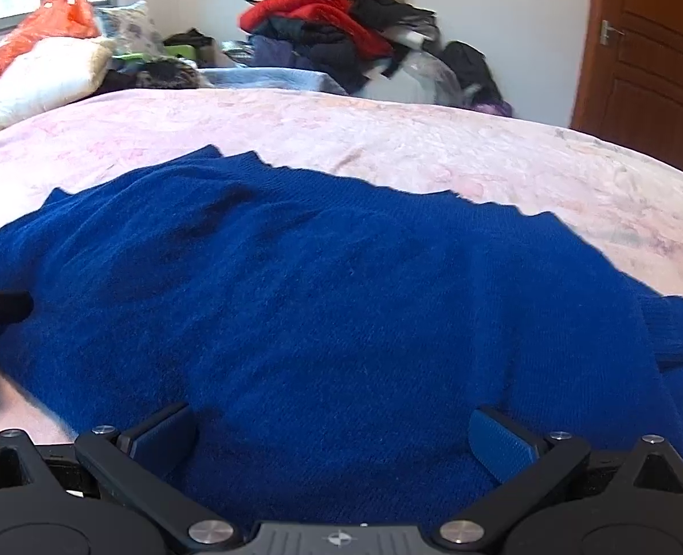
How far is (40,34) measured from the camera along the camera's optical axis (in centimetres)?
82.9

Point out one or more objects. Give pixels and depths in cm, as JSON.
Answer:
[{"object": "bed", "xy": [629, 199], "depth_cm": 38.8}]

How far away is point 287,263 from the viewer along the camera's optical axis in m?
0.21

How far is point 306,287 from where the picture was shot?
20.0 cm

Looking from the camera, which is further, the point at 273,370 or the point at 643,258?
the point at 643,258

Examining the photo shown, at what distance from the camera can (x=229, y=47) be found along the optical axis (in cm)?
172.4

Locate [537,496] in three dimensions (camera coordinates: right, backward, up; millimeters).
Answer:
(35, -62, -38)

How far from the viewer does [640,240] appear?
0.30 metres

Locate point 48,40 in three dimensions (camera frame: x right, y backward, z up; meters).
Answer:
(-0.760, -0.794, 0.640)

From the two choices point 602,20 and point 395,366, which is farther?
point 602,20

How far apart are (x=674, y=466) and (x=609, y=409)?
0.09m

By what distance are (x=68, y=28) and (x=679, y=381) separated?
140.9 cm

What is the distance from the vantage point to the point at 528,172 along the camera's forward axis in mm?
421

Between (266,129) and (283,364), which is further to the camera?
(266,129)

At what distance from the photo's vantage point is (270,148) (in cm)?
43.8

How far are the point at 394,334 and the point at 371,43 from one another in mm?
1881

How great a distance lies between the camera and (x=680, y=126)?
168.8cm

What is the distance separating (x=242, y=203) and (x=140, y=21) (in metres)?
2.47
